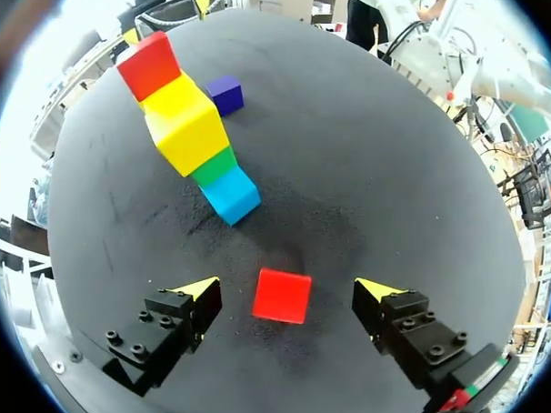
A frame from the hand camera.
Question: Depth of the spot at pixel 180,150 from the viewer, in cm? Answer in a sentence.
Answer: The depth is 7.5 cm.

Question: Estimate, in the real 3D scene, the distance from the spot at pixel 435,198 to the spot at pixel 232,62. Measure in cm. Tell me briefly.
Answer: ~32.5 cm

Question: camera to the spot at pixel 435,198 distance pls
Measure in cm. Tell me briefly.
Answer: Roughly 15.0 cm from the viewpoint.

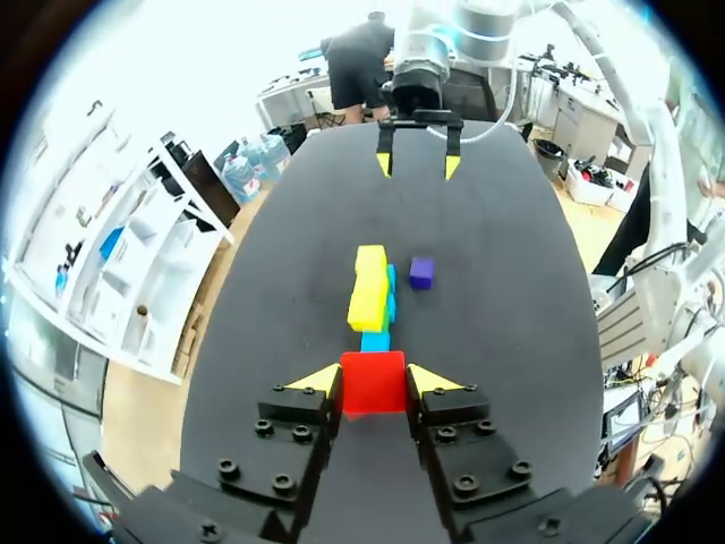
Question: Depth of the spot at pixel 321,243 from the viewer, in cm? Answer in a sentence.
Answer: The depth is 42.0 cm.

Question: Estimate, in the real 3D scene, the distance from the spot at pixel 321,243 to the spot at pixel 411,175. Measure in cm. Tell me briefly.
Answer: ~24.5 cm

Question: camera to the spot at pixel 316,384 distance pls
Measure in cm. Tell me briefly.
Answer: Roughly 8.5 cm from the viewpoint.

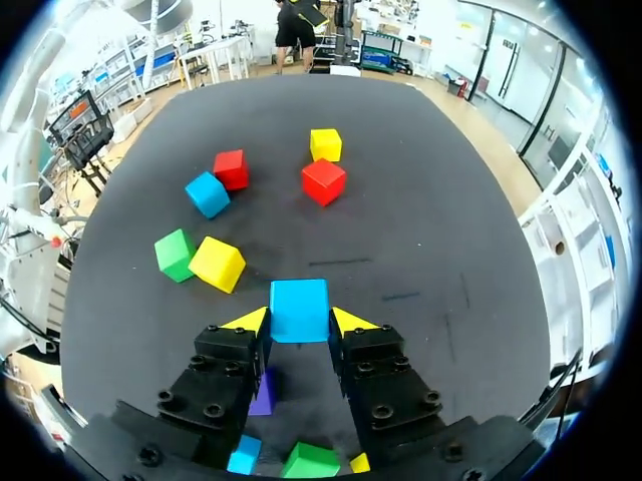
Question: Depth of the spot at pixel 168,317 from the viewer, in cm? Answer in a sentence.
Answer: The depth is 14.6 cm.

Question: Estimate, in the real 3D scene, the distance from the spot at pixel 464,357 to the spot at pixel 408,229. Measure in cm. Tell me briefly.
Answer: ~14.1 cm

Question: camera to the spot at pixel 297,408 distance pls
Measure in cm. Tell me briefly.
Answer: Roughly 11.6 cm from the viewpoint.

